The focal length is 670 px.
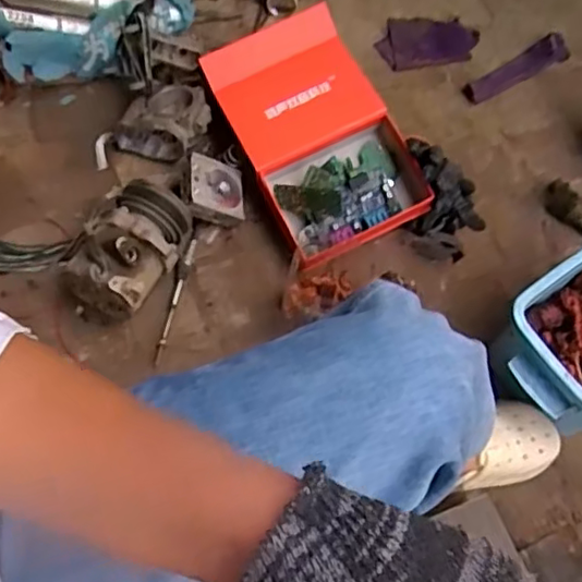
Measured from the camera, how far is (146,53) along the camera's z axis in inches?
37.85

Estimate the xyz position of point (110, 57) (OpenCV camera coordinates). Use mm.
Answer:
(-273, -354, 1007)

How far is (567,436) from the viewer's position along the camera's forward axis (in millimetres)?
873

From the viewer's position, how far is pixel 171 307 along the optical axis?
0.929 metres

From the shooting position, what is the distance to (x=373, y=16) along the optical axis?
1174 millimetres

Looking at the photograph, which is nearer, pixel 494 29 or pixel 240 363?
pixel 240 363

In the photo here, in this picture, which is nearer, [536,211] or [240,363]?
[240,363]

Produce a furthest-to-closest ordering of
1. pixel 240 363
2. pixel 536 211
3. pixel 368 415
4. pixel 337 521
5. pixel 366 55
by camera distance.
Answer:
pixel 366 55
pixel 536 211
pixel 240 363
pixel 368 415
pixel 337 521

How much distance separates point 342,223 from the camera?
93.2 cm

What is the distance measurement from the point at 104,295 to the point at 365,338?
1.596 feet

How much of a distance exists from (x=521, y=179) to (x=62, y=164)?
70.9 centimetres

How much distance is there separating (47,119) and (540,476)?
2.857ft

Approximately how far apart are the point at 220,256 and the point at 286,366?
0.552 m

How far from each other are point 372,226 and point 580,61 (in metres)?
0.544

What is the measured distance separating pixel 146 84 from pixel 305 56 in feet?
0.780

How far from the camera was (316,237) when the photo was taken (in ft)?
3.093

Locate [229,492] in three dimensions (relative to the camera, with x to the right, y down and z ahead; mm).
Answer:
(-22, 71, 239)

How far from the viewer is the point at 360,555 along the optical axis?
21.4 cm

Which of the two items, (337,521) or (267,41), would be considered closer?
(337,521)

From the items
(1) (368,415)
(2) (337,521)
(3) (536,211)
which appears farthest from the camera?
(3) (536,211)

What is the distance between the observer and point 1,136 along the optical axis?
101.3 centimetres

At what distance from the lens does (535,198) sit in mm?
1050

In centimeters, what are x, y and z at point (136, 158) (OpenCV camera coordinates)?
(-23.2, -20.0, 100.5)
